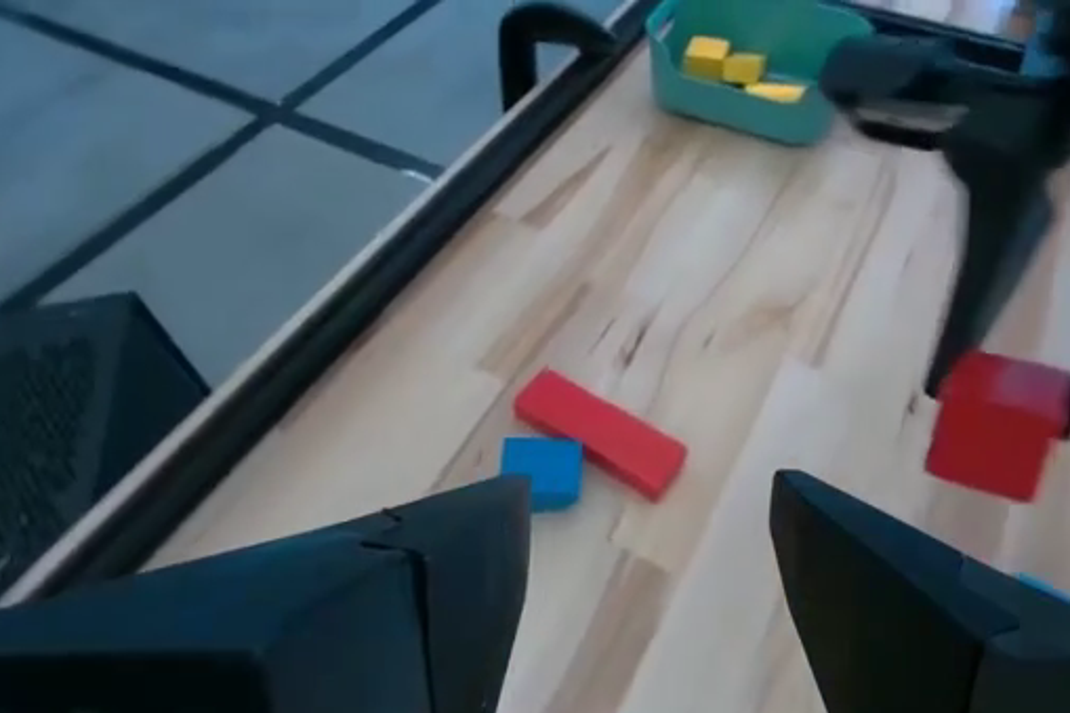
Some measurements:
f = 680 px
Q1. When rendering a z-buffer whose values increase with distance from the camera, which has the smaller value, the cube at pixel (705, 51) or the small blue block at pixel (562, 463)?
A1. the small blue block

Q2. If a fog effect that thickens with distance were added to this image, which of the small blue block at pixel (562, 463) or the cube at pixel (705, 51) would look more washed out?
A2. the cube

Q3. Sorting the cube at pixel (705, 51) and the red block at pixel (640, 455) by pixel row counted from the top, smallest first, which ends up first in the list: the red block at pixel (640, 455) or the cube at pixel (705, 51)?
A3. the cube

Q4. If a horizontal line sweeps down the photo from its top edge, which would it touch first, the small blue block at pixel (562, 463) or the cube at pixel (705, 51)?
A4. the cube

